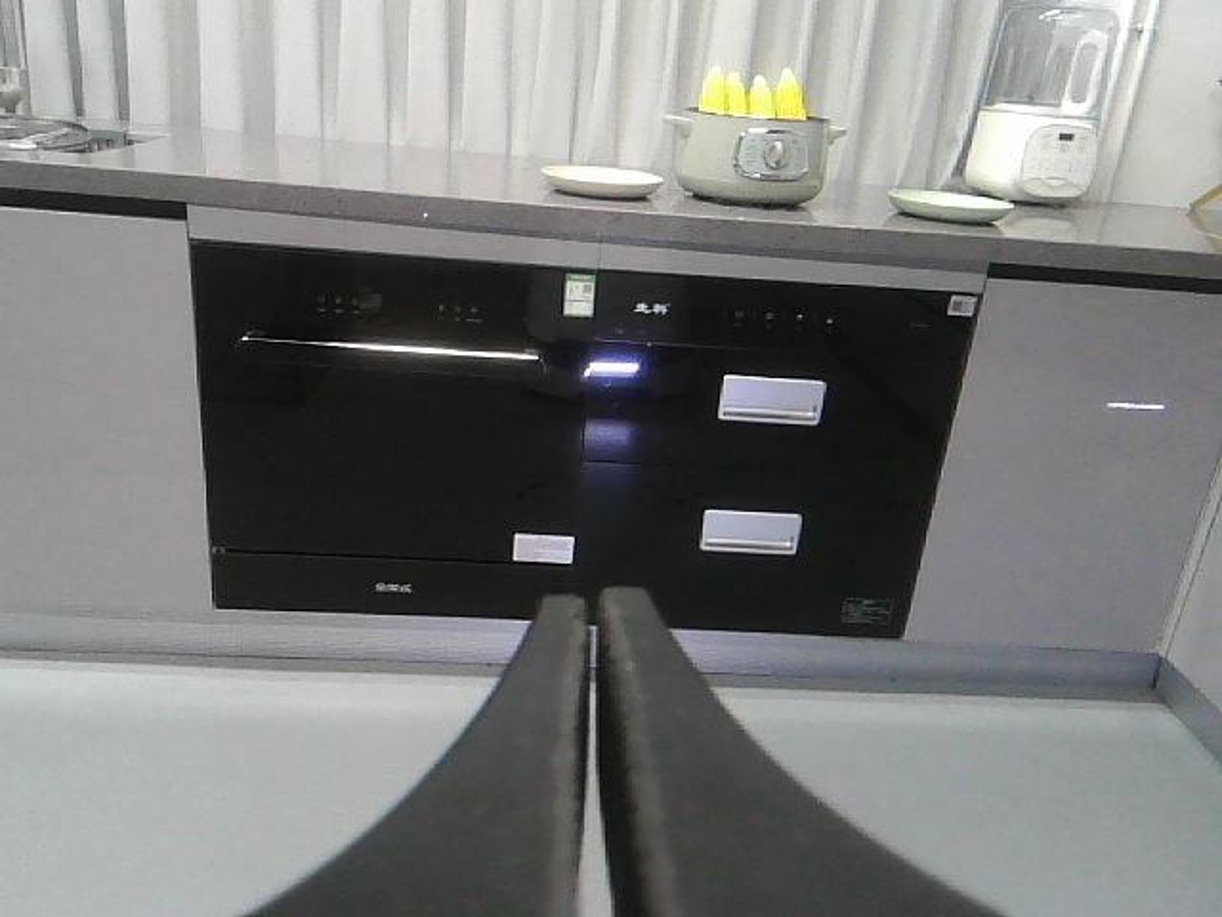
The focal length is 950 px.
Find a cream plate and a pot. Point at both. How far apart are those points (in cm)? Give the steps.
Cream plate: at (579, 180), depth ≈ 144.1 cm
Pot: at (736, 157), depth ≈ 145.8 cm
Difference in the image plane ≈ 24.3 cm
Depth difference = 145.8 − 144.1 = 1.7 cm
Total distance = √(difference in the image plane² + depth difference²) = √(24.3² + 1.7²) = 24.4 cm
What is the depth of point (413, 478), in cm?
151.0
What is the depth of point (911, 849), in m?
1.346
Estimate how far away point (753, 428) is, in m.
1.516
